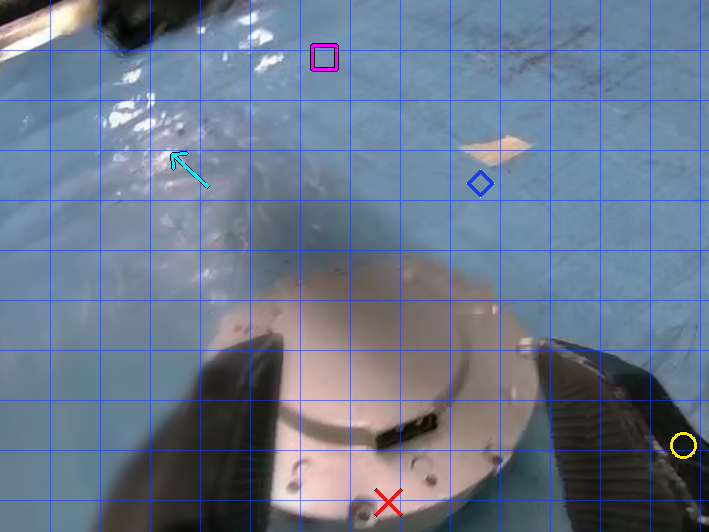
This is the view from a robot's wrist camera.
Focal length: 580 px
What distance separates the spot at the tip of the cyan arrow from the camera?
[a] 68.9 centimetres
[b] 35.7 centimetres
[b]
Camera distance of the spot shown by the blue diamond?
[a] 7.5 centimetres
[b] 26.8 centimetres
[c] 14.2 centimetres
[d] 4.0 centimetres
[b]
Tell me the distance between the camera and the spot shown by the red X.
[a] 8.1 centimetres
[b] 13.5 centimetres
[b]
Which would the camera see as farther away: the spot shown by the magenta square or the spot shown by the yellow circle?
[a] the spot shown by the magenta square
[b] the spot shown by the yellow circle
[a]
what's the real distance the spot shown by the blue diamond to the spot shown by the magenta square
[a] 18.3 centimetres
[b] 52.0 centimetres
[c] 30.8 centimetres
[a]
